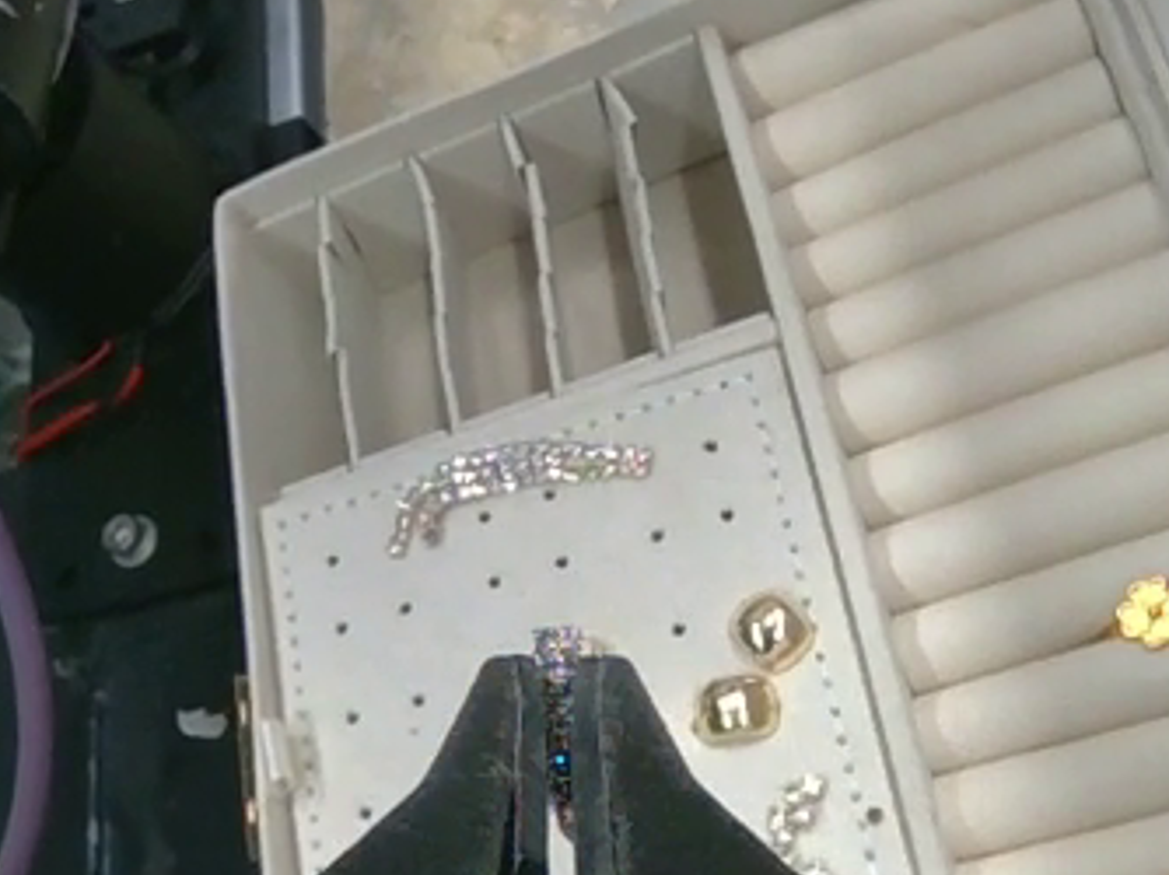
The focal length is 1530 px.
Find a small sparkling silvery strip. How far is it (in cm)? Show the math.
Position in the image: (491, 470)
Opposite edges: (396, 515), (616, 445)
Span in pixels = sqrt((616 - 396)^2 + (515 - 445)^2) = 231 px
True span ≈ 4.0 cm
Distance = focal length * true span / span in pixels = 1530 * 4.0 / 231 = 26.5 cm
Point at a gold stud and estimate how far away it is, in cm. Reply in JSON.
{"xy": [740, 698], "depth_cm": 23.2}
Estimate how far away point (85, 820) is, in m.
0.357
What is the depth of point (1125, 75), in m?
0.238
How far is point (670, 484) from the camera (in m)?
0.248
